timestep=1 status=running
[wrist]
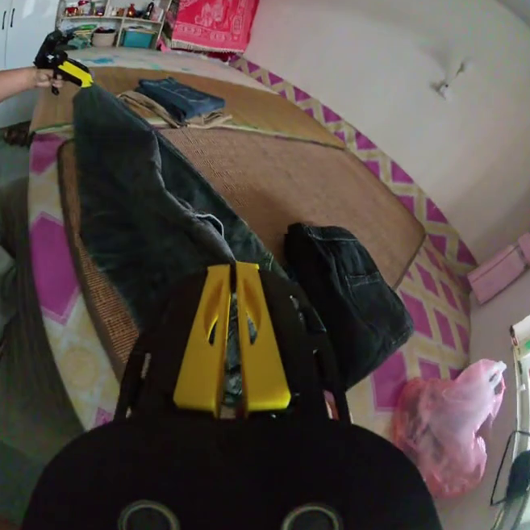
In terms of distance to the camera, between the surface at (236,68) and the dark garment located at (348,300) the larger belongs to the surface at (236,68).
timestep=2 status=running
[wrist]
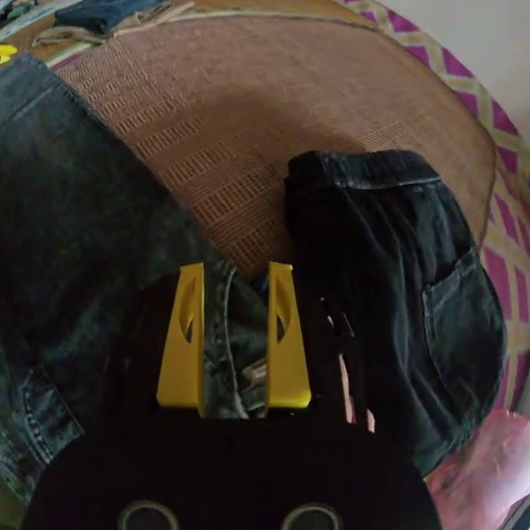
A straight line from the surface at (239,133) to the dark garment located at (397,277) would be 259 millimetres long.
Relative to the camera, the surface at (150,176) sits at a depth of 224 millimetres.
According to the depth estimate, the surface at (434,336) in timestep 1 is 756 millimetres from the camera.
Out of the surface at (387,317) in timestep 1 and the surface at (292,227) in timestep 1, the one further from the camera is the surface at (292,227) in timestep 1.
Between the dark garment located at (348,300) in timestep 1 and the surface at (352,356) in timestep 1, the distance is 111 millimetres.
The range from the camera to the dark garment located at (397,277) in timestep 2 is 170 millimetres.
